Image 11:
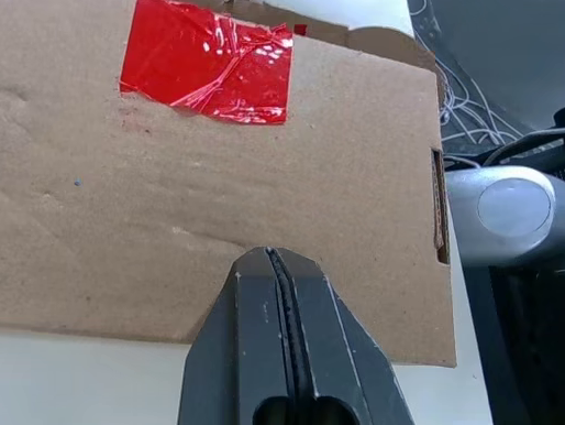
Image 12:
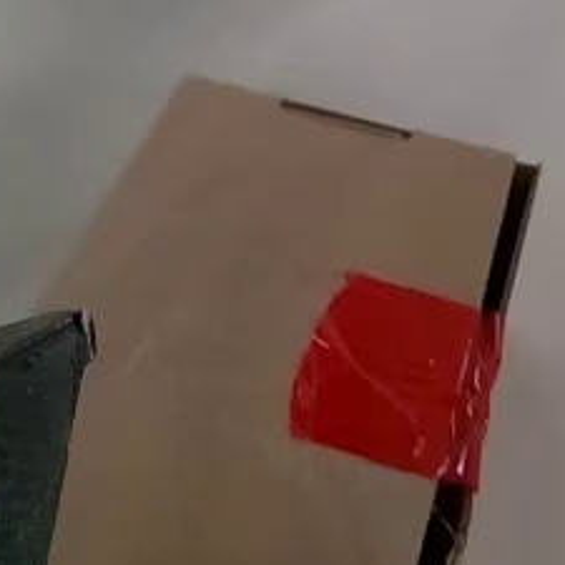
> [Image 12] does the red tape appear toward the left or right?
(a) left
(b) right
(b)
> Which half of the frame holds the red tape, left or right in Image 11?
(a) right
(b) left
(b)
